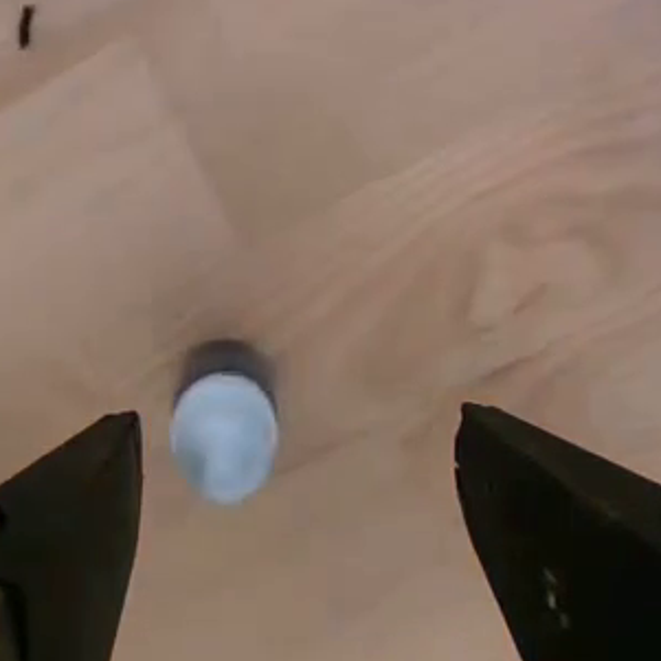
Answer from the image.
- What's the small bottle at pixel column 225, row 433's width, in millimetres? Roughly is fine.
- 18 mm
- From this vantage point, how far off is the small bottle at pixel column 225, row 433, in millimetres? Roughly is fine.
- 116 mm
